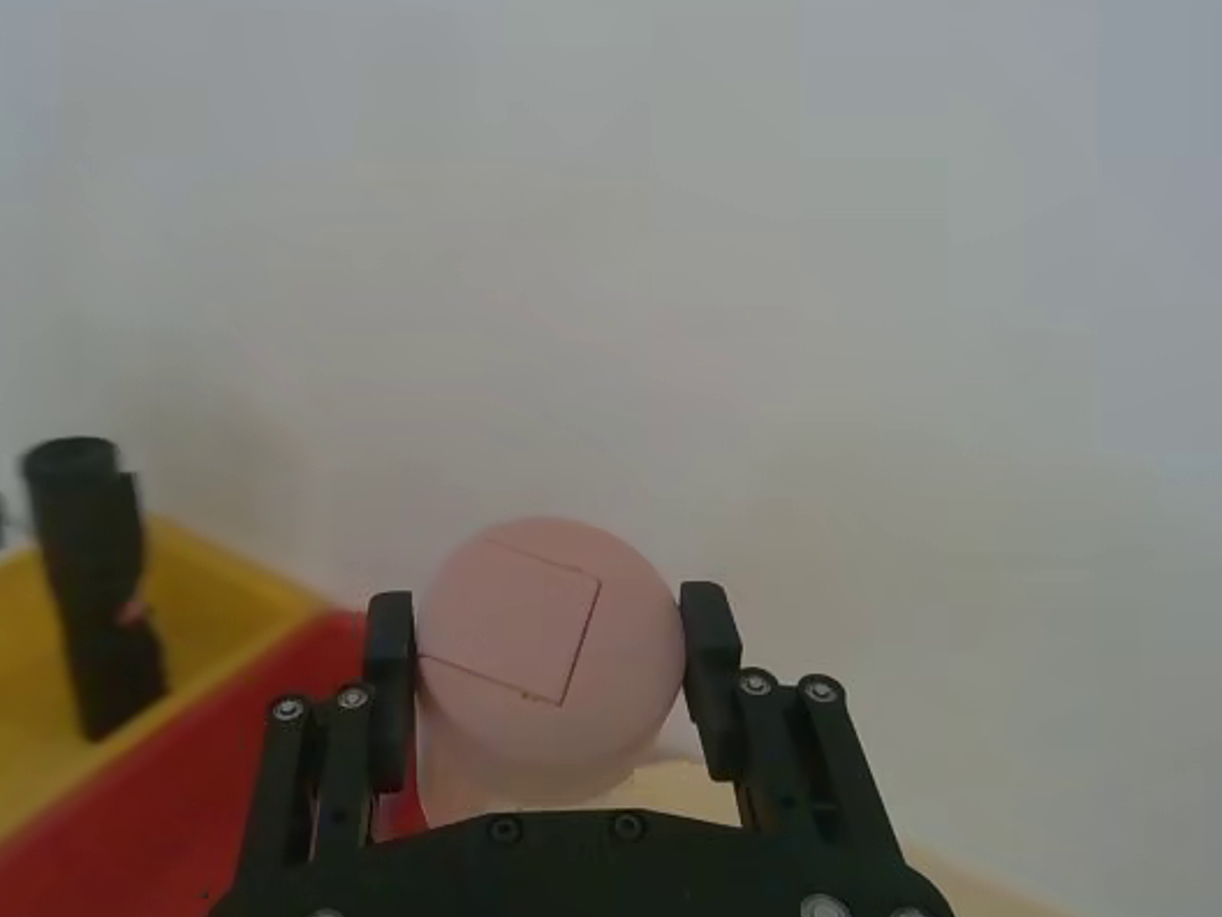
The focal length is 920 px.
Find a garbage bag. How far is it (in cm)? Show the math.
Pixel: (96, 582)
Edges: (54, 595), (142, 575)
Size in the image = sqrt((142 - 54)^2 + (595 - 575)^2) = 90 px
Actual size ≈ 4.1 cm
Distance = focal length * actual size / size in the image = 920 * 4.1 / 90 = 41.9 cm
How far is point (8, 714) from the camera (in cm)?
49.8
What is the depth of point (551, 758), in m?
0.155
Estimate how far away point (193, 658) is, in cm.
53.5
